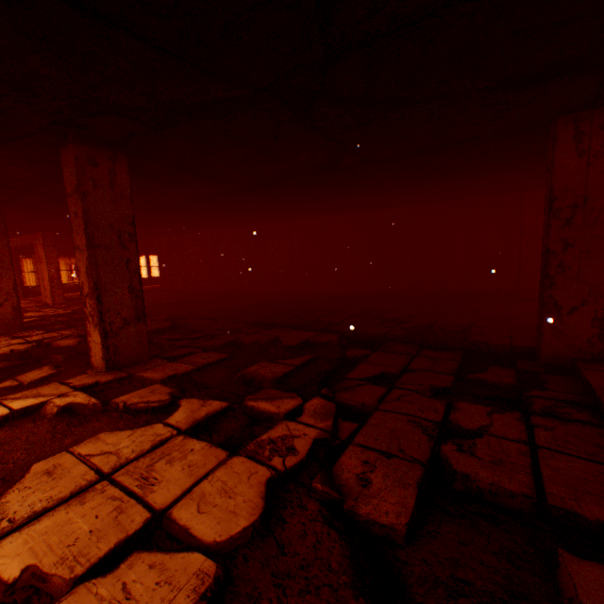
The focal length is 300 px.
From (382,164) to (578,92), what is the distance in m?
2.30

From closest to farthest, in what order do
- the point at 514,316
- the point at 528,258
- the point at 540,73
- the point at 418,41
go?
1. the point at 418,41
2. the point at 540,73
3. the point at 514,316
4. the point at 528,258

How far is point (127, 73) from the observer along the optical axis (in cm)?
202

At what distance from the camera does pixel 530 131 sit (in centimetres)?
361

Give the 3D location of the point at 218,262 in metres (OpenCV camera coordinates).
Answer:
(-3.72, -1.74, 13.45)

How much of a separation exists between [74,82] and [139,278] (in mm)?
2489

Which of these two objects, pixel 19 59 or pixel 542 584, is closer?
pixel 542 584

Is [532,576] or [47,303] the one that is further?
[47,303]

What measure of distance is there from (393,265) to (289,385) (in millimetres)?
7048

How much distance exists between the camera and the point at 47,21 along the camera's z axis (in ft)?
4.76

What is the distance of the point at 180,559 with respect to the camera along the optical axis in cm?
135

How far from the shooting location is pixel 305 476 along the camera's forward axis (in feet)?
6.27

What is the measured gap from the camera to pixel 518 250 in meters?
7.63

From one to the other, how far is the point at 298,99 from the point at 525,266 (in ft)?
24.6

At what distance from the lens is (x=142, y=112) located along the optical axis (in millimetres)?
2908

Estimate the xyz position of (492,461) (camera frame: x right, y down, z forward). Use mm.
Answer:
(1214, 1015, 1928)

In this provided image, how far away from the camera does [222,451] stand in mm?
2059

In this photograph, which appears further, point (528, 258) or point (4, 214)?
point (528, 258)

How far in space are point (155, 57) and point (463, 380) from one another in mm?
3867

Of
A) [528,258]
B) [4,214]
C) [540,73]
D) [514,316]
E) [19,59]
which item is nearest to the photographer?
[19,59]

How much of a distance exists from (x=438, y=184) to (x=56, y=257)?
13.1 metres

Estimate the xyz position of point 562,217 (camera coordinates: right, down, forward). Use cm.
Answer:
(289, -94, 335)

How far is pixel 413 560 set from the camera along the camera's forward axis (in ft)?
4.61
